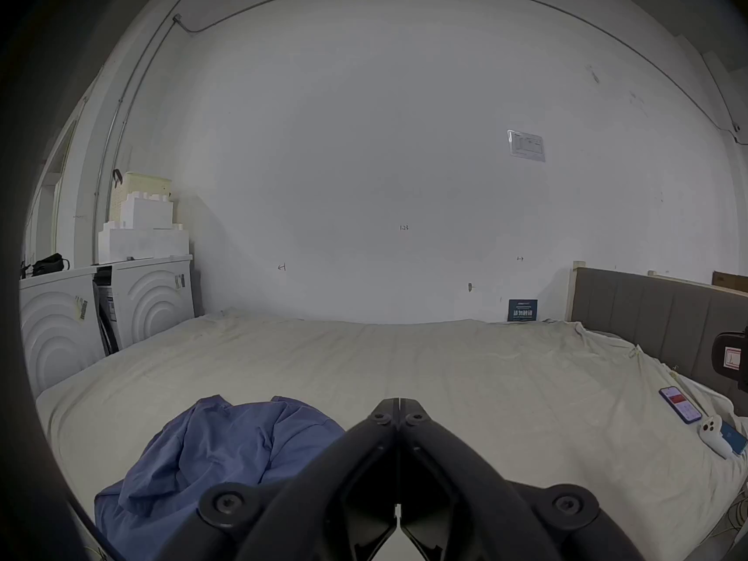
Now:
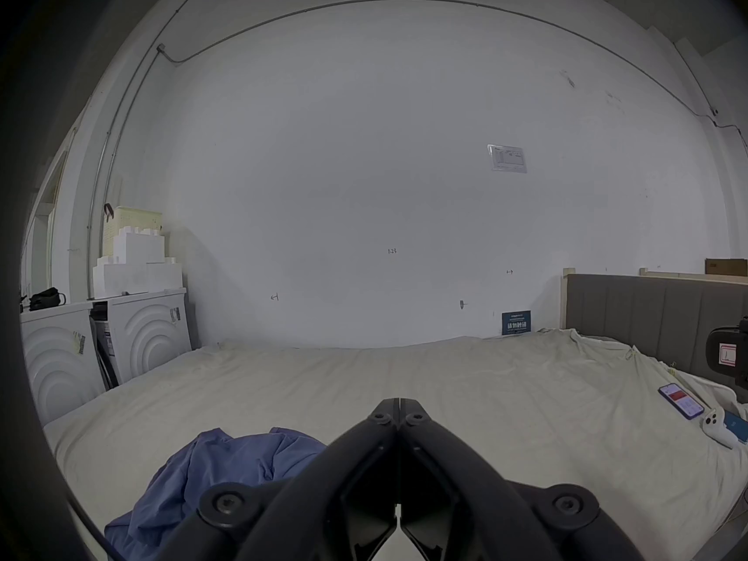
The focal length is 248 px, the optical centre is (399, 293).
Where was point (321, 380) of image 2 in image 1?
[325, 352]
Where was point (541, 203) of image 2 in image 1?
[557, 194]
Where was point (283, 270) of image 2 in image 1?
[292, 240]
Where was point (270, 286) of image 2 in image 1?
[278, 256]
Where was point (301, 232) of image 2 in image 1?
[313, 203]
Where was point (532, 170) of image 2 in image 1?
[550, 160]
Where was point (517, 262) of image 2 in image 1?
[528, 250]
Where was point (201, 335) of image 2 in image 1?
[205, 302]
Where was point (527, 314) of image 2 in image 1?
[534, 302]
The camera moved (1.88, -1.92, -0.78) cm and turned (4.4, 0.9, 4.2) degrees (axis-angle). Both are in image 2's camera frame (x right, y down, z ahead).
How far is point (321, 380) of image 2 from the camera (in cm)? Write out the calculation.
Same point in image 1: (325, 352)
Lens distortion: small
Corrected for the turn = (325, 352) rotated by (-4.4, -0.9, -4.2) degrees = (324, 378)
Shift in x = 324 - 321 = 3 px, too small to triangulate
Depth ≈ 76.5 cm
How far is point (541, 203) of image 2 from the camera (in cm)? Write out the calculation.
Same point in image 1: (557, 194)
Lens distortion: too large to triangulate
Depth ≈ 117.7 cm
